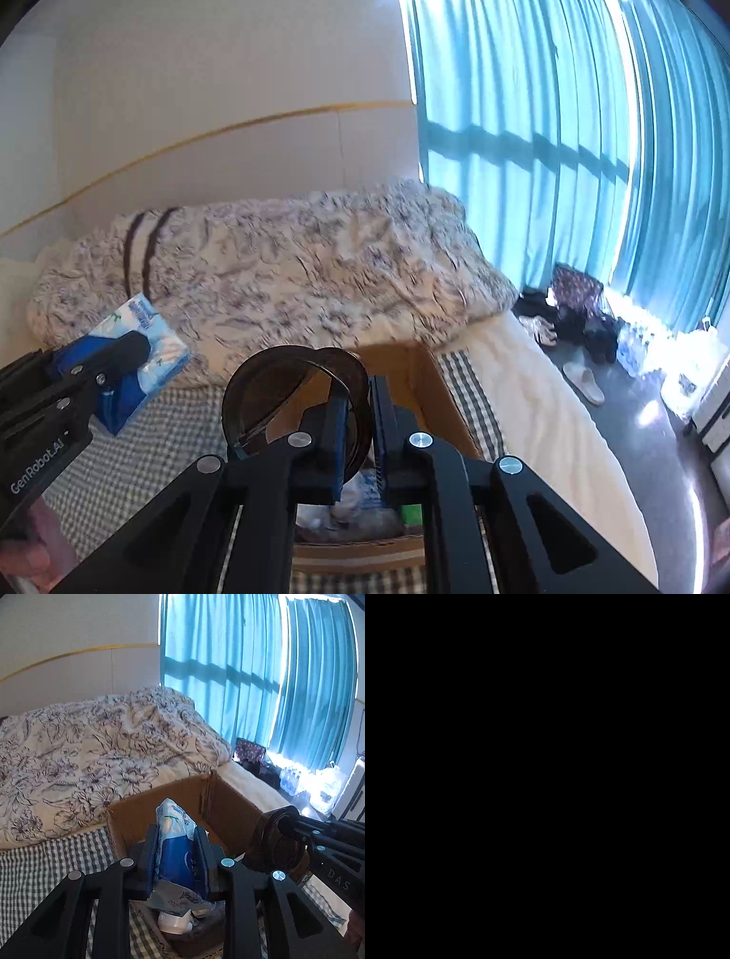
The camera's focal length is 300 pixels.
As the crow flies, the open cardboard box near (435, 396) to the surface at (168, 453) is 50.3cm.
Of the surface at (186, 259) and the open cardboard box near (435, 396), the more remote from the camera is the surface at (186, 259).
The picture puts the surface at (260, 455) at a depth of 6.6cm.
The picture puts the surface at (243, 398) at a depth of 10.6cm.
The estimated depth of the surface at (537, 134) from the camera is 116.7cm.
